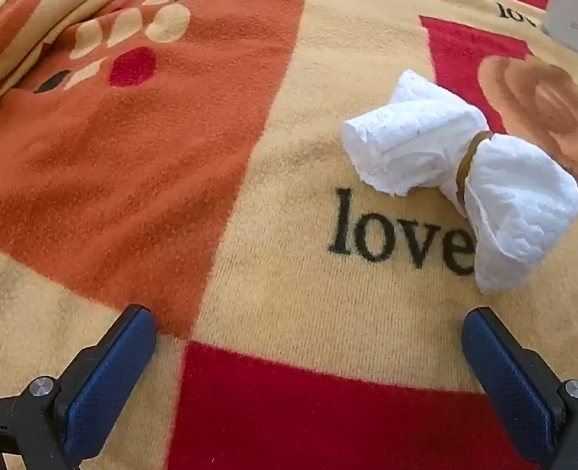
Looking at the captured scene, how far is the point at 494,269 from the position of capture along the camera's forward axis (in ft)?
0.328

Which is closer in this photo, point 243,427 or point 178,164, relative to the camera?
point 243,427

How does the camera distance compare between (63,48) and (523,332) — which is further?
(63,48)

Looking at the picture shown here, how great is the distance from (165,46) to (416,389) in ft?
0.692

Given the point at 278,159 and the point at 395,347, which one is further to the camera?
the point at 278,159

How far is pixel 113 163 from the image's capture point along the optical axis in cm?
14.4

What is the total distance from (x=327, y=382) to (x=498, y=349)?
1.96 inches

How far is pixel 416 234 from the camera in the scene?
0.411 ft

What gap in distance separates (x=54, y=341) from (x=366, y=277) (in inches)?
4.39

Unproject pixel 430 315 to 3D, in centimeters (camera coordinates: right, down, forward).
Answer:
(4.5, 2.6, 10.9)

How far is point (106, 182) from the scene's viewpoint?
13.9cm

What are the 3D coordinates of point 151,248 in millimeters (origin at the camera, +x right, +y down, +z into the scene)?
(-49, 5, 125)

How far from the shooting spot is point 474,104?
16.1cm

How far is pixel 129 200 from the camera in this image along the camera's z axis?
0.441 feet

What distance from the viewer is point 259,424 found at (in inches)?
3.75

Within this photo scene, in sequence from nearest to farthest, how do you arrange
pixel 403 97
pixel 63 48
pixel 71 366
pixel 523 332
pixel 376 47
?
pixel 71 366 < pixel 523 332 < pixel 403 97 < pixel 376 47 < pixel 63 48

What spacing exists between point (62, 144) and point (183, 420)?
135 millimetres

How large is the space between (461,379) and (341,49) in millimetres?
174

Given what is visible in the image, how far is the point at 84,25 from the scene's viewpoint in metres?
0.212

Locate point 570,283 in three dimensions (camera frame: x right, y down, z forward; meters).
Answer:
(0.107, 0.021, 0.109)

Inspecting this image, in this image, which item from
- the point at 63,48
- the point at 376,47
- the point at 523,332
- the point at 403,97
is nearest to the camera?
the point at 523,332

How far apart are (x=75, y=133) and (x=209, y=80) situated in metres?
0.073

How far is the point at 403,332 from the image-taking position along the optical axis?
0.107 m
